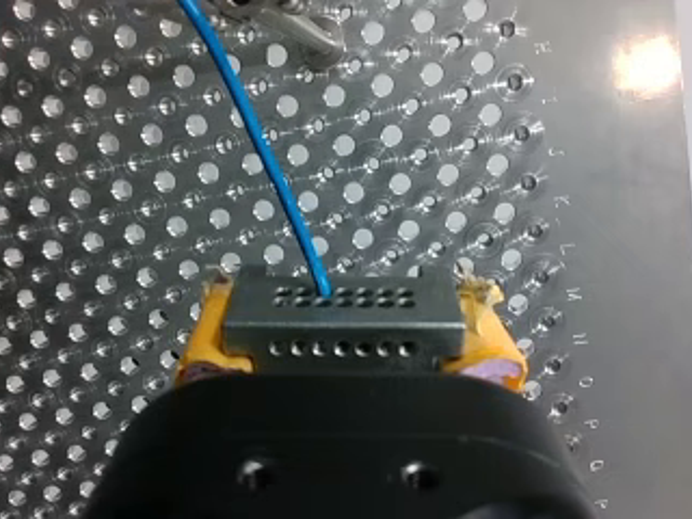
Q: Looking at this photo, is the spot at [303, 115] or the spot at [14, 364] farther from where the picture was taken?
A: the spot at [14, 364]
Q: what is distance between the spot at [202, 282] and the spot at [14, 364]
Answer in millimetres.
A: around 106 mm
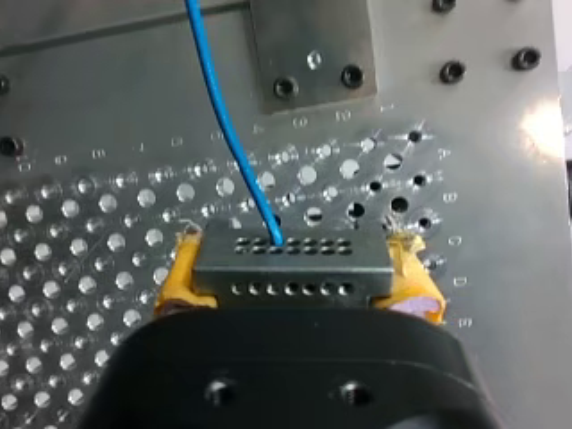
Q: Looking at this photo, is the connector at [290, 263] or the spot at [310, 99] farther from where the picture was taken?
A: the spot at [310, 99]
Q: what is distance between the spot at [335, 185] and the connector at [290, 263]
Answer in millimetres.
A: around 140 mm
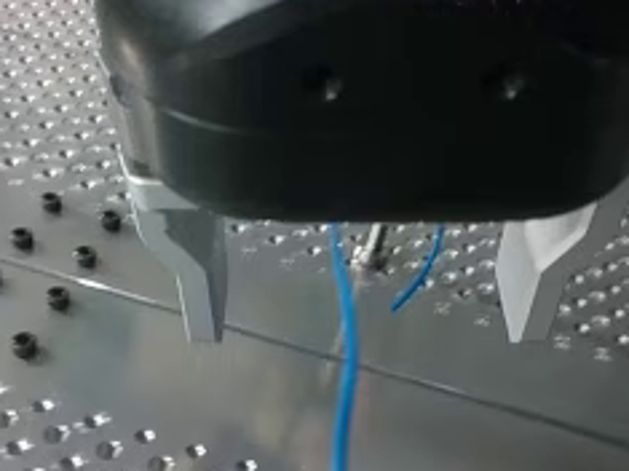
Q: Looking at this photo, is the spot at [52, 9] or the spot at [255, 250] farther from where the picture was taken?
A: the spot at [52, 9]
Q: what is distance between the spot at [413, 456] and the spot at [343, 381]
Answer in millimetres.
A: around 45 mm
